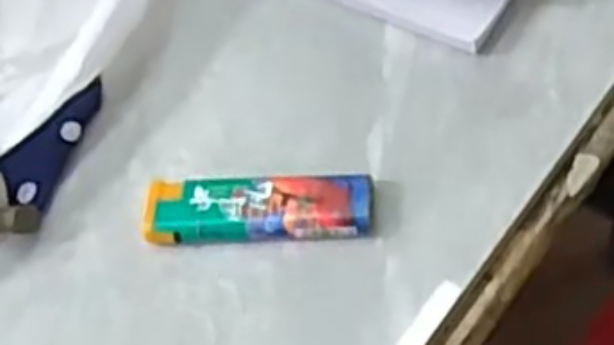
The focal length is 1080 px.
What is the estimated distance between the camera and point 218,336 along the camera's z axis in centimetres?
36.2

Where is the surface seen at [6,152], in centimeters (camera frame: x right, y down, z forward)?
(-10.2, -0.7, 38.6)

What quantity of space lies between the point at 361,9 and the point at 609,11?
9.8 centimetres

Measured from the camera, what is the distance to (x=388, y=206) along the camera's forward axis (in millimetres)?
377

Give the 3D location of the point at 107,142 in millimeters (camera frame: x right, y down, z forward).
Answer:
(-73, -12, 413)

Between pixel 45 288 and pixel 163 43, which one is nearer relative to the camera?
pixel 45 288

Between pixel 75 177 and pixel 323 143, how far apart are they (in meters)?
0.090

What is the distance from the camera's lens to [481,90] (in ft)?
1.298

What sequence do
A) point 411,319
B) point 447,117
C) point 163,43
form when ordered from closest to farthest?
point 411,319 < point 447,117 < point 163,43

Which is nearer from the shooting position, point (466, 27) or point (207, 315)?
point (207, 315)

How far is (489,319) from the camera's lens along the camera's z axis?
36.8cm

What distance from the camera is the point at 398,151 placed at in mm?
389

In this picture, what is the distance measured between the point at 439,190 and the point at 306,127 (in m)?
0.059

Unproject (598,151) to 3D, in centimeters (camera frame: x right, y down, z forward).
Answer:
(10.7, -0.7, 38.9)

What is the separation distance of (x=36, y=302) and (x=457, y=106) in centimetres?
16.0

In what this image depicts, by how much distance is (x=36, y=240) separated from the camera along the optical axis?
39.4 cm

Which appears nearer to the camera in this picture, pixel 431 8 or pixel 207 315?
pixel 207 315

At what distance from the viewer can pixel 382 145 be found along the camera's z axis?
0.393 m

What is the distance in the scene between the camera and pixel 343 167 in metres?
0.389

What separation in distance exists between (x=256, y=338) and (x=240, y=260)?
0.028m

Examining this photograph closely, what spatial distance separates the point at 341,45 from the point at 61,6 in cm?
10.4

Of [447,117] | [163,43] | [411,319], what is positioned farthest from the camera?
[163,43]

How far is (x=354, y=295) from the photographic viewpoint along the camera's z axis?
362mm
